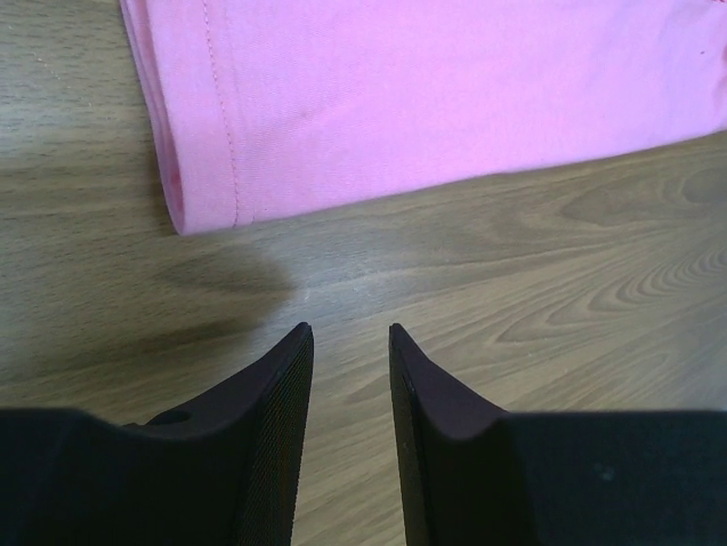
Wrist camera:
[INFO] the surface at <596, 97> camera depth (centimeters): 25
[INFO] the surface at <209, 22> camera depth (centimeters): 14
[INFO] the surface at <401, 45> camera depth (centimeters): 18
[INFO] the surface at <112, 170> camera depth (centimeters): 13
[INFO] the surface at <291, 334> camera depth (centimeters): 13
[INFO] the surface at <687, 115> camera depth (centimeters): 31
